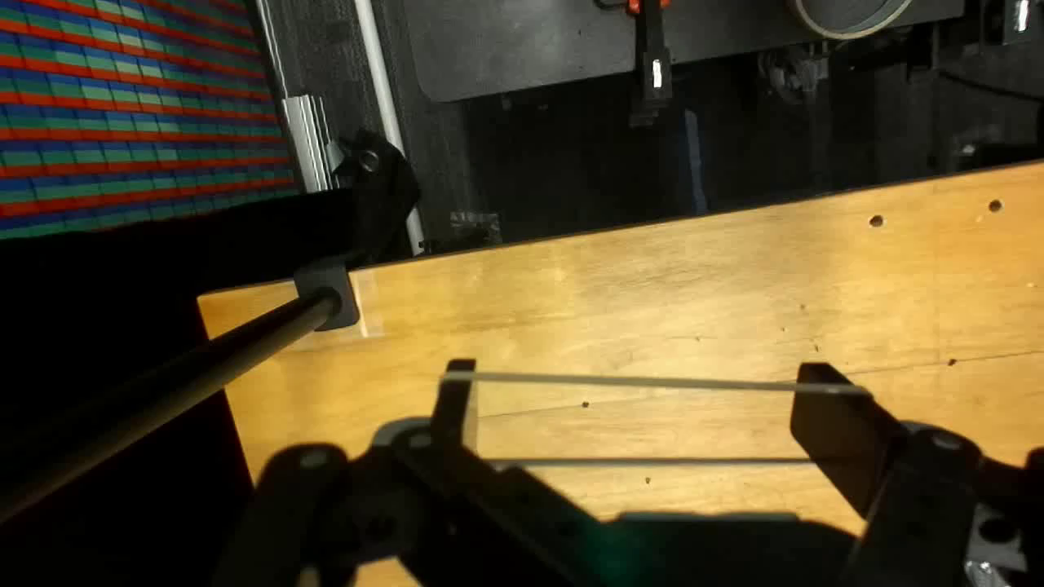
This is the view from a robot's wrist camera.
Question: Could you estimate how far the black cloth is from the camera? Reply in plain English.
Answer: 62.7 centimetres.

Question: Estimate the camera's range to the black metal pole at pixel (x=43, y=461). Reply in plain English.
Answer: I'd say 22.7 centimetres.

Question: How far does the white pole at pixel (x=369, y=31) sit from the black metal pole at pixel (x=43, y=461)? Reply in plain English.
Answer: They're about 130.8 centimetres apart.

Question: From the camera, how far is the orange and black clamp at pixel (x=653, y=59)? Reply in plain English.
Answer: Its depth is about 41.2 centimetres.

